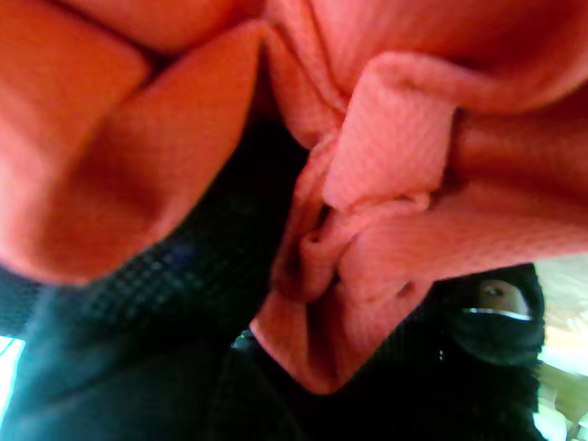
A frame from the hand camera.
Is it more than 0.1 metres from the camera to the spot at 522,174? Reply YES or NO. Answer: NO
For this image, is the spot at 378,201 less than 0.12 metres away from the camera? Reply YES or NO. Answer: YES
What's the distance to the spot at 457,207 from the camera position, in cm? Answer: 6 centimetres
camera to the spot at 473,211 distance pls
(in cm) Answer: 6 centimetres
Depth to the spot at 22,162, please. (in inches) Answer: 2 inches
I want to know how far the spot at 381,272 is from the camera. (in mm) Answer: 66 millimetres
